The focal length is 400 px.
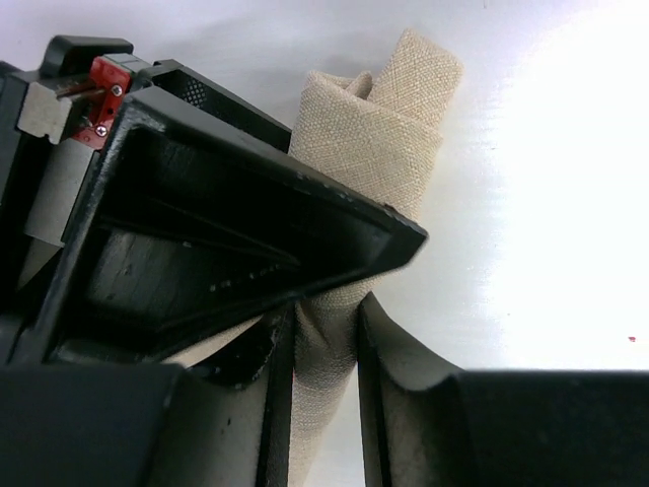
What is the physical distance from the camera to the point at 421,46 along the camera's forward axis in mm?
132

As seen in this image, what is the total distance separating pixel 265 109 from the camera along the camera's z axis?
16.0 cm

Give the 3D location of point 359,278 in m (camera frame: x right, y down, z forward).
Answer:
(0.008, 0.009, 0.110)

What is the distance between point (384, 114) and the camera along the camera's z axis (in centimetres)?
12.5

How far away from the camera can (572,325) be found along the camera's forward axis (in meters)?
0.136

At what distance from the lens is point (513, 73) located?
130 millimetres

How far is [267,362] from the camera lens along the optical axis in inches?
3.22

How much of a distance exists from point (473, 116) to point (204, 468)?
0.130m

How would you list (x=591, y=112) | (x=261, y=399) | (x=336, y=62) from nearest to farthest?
(x=261, y=399) → (x=591, y=112) → (x=336, y=62)

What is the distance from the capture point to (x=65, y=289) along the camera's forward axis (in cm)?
8.9

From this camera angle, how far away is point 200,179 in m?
0.088

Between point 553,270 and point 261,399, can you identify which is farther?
point 553,270

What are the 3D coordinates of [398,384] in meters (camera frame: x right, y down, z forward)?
(0.011, 0.023, 0.066)

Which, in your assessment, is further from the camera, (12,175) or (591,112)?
(591,112)

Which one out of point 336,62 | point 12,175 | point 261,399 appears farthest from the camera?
point 336,62

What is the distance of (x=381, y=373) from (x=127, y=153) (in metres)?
0.069

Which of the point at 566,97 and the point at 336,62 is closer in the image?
the point at 566,97

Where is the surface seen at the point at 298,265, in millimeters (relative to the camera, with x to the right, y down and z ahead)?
(-8, 5, 104)

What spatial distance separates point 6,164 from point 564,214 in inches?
6.31

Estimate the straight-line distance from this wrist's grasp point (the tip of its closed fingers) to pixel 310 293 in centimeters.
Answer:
4.1

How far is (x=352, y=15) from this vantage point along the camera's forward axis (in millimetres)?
143

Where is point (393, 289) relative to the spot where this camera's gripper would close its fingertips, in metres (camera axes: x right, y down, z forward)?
(0.026, -0.001, 0.005)

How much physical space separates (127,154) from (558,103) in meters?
0.128

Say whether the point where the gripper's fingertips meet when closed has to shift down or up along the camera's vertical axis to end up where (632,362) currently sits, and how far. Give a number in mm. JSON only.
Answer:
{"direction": "down", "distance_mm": 21}

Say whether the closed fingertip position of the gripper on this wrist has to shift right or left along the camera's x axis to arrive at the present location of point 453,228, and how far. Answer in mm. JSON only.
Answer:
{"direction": "right", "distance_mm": 46}

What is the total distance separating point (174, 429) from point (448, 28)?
0.471ft
